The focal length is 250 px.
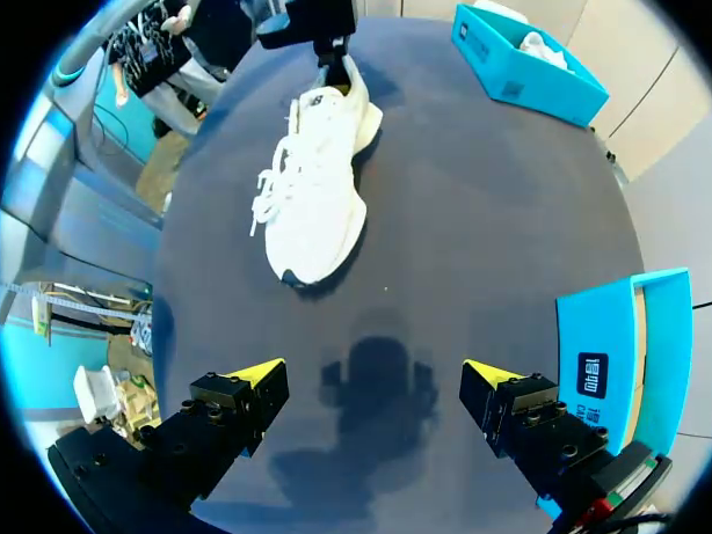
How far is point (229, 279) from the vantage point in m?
0.31

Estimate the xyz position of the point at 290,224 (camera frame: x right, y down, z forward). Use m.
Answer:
(-0.066, -0.043, 0.238)

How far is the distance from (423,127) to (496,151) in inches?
5.05

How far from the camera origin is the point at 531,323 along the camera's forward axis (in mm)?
253

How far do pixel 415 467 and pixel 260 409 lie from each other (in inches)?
10.59

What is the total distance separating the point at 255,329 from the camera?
28.9 centimetres

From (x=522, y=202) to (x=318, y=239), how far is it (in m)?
0.30

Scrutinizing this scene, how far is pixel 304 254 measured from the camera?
0.768 feet

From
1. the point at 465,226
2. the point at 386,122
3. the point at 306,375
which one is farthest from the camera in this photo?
the point at 386,122

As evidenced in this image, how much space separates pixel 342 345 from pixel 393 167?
9.86 inches

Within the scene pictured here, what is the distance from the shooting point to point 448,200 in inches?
12.07

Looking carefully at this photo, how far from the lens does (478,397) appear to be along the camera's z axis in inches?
3.34

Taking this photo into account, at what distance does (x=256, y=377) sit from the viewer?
85 mm

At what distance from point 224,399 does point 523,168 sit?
1.490ft

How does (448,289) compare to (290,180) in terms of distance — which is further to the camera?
(448,289)

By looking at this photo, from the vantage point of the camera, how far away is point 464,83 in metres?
0.37

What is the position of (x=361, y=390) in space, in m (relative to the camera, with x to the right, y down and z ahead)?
(0.004, 0.144, 0.259)

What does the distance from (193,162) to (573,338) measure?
721mm

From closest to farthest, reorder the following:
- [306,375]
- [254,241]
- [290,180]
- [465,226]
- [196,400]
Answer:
[196,400]
[290,180]
[306,375]
[465,226]
[254,241]

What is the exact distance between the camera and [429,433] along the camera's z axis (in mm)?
236

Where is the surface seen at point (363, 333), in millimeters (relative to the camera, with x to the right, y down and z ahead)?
(8, 76, 276)

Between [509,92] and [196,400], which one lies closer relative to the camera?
[196,400]

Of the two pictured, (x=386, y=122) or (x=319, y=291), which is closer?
(x=319, y=291)
